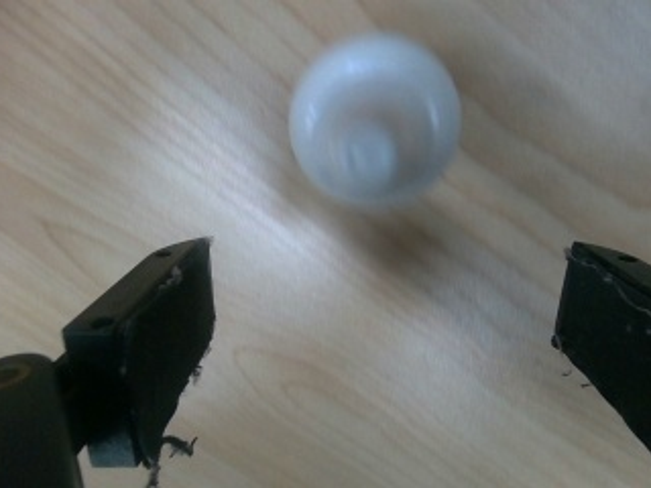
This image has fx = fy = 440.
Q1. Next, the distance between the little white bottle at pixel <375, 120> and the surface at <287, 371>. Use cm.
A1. ~9cm

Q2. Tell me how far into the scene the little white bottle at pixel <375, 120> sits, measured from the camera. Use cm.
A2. Approximately 12cm.

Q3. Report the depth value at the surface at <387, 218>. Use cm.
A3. I'd say 13cm.

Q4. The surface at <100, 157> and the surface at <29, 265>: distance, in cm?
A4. Around 5cm, point to point.

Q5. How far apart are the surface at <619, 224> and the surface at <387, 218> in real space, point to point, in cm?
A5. Close to 7cm.

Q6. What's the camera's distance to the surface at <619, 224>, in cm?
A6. About 13cm.

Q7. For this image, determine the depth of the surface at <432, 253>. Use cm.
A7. I'd say 14cm.

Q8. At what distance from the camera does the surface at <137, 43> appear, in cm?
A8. Roughly 13cm.

